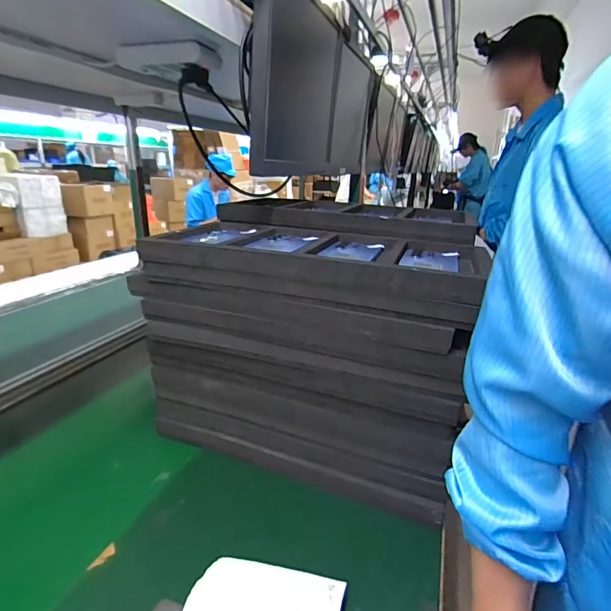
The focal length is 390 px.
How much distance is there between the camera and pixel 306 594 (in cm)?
40.5

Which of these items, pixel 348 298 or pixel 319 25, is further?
pixel 319 25

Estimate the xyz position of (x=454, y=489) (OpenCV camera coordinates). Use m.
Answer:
(0.152, 0.188, 0.402)

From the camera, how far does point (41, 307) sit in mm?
1335

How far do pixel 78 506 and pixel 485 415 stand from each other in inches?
38.93

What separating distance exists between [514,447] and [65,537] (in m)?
1.01

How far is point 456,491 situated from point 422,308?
7.80 inches

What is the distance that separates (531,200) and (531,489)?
0.826 feet

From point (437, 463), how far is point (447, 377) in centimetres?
12.6

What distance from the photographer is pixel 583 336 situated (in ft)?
0.98

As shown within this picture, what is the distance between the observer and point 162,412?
0.68 metres

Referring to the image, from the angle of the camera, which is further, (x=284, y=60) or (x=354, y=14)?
(x=354, y=14)

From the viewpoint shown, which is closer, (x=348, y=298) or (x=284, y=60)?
(x=348, y=298)

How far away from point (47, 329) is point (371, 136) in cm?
129.1

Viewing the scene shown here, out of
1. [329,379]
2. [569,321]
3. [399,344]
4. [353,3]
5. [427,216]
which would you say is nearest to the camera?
[569,321]

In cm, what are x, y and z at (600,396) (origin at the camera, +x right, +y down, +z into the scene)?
(23.9, 7.4, 31.9)

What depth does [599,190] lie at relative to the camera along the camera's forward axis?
10.32 inches

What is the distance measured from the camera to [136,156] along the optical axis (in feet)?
5.31

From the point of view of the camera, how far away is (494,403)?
354 millimetres

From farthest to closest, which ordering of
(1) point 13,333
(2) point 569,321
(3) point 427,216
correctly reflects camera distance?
(1) point 13,333 > (3) point 427,216 > (2) point 569,321

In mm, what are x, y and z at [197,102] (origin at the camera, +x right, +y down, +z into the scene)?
(-419, -786, 1524)

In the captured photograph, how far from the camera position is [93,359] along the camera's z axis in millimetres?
947

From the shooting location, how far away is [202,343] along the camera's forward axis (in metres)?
0.60
